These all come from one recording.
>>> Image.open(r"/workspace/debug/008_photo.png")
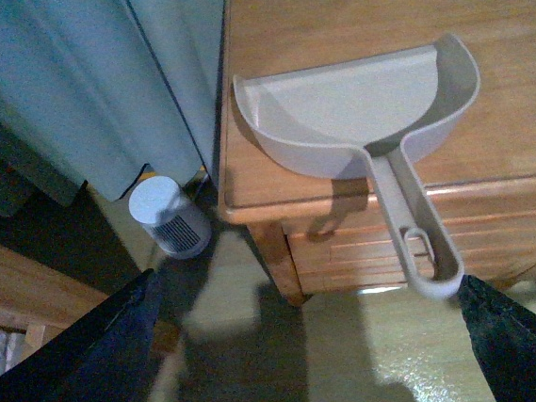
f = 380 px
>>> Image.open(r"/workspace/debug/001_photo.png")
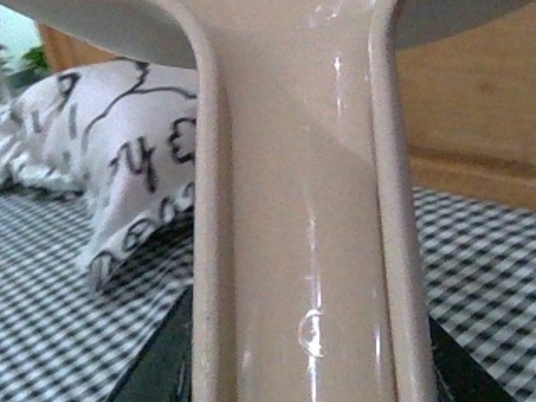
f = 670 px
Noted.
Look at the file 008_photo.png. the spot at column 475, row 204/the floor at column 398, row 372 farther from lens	the floor at column 398, row 372
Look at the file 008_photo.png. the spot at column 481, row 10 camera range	42 centimeters
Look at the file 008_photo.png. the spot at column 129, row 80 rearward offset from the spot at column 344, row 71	24 centimeters
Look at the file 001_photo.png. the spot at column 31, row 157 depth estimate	102 centimeters
